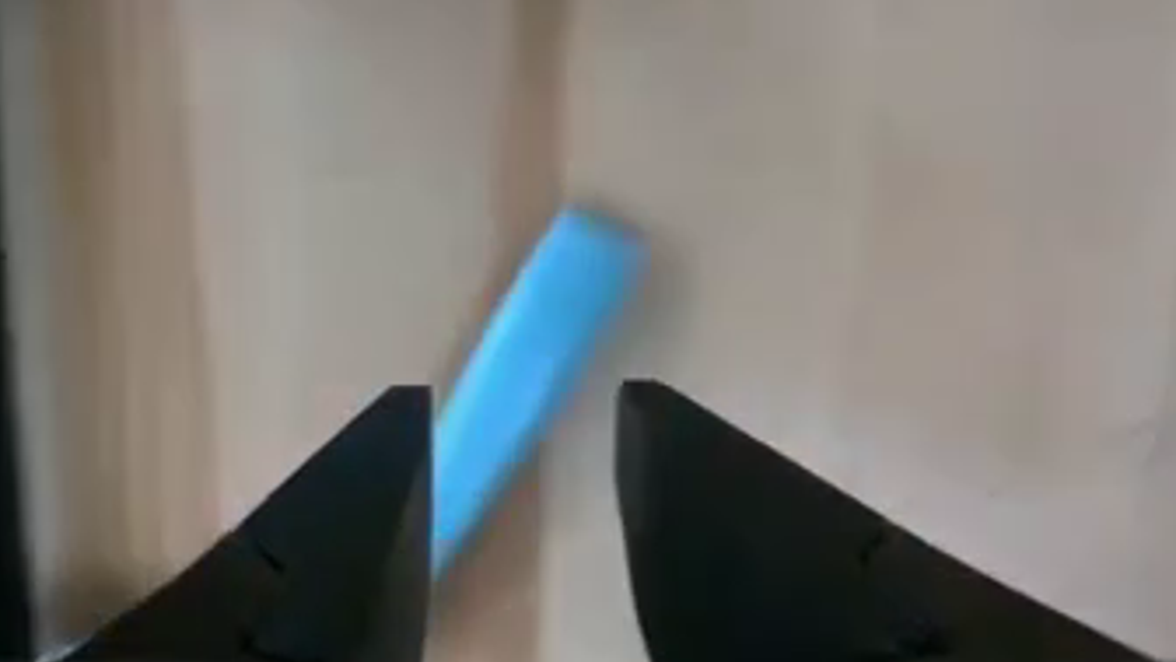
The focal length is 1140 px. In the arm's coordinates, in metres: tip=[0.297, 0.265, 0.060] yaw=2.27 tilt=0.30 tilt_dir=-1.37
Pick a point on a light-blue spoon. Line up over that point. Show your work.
Light-blue spoon: pixel (530, 316)
Spot straight below the gripper: (618, 283)
Gap right in the image ≈ -0.012 m
Gap up in the image ≈ -0.005 m
Image right, in the arm's axes = (cos(yaw), sin(yaw)) = (cos(2.27), sin(2.27)) = (-0.644, 0.765)
Image up, in the arm's axes = (-sin(yaw), cos(yaw)) = (-0.765, -0.644)
Move = gap right × image right + gap up × image up = -0.012 × (-0.644, 0.765) + (-0.005) × (-0.765, -0.644) = (0.012, -0.006) m
Goal = tip + move = (0.297, 0.265) + (0.012, -0.006) = (0.309, 0.259) m
Length of the move = √(0.012² + (-0.006)²) = 0.013 m
Lined up already (within 0.02 m)? 0.013 < 0.02, so yes
